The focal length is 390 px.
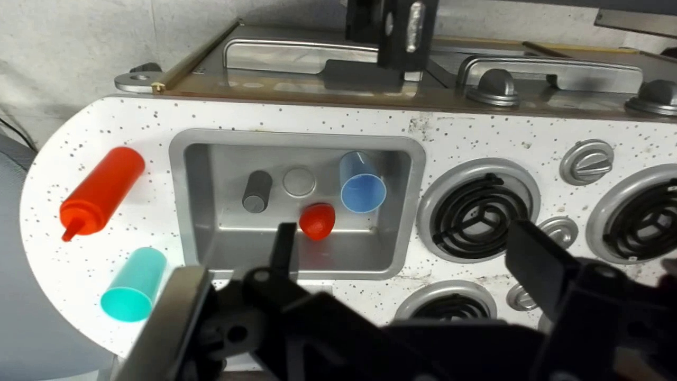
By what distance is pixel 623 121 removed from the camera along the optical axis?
0.387 m

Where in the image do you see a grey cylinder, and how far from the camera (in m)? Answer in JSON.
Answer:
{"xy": [257, 190], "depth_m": 0.416}

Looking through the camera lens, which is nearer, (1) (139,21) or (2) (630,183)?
(2) (630,183)

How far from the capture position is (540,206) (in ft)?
1.376

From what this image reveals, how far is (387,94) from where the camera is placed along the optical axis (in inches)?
15.99

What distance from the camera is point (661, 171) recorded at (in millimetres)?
412

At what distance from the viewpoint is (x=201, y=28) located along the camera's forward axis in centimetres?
81.4

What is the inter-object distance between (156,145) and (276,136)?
11.1cm

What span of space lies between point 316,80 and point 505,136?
0.678ft

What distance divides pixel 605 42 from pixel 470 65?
0.646 metres

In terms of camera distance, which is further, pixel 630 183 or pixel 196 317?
pixel 630 183

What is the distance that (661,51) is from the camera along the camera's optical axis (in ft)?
3.005

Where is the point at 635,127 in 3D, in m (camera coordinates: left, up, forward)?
(-0.299, 0.064, 0.390)

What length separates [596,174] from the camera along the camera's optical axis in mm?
405

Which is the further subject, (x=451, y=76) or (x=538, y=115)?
(x=451, y=76)

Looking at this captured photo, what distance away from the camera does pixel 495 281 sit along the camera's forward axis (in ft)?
1.576

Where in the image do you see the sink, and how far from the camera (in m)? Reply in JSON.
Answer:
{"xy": [295, 138], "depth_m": 0.365}

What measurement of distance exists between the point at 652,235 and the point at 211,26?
0.828 m

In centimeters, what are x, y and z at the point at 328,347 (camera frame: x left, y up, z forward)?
(0.2, -3.2, 7.8)
